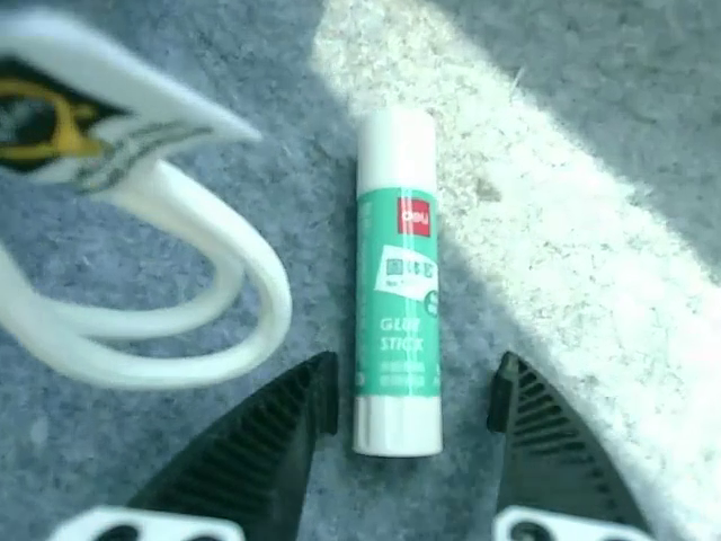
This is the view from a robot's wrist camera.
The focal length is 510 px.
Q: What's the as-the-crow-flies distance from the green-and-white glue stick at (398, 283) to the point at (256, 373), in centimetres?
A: 4.4 cm.
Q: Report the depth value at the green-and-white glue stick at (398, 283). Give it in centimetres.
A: 11.4 cm.
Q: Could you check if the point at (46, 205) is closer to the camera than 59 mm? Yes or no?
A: No.
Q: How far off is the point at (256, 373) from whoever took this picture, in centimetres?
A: 12.7 cm.
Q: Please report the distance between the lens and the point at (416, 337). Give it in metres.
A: 0.112 m.
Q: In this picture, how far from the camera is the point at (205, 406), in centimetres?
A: 12.6 cm.
